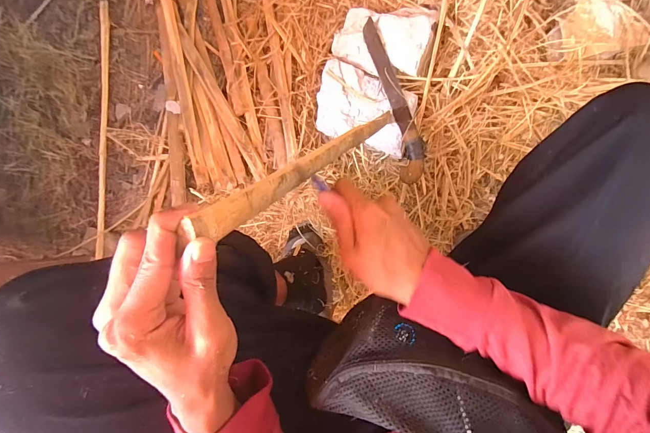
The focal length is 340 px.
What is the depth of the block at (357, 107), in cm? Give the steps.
Opposite edges: (321, 80), (415, 111)
True size ≈ 20.2 cm
Size in the image = sqrt((415 - 321)^2 + (111 - 80)^2) = 99 px
Distance from the camera = focal length * true size / size in the image = 340 * 20.2 / 99 = 69.4 cm
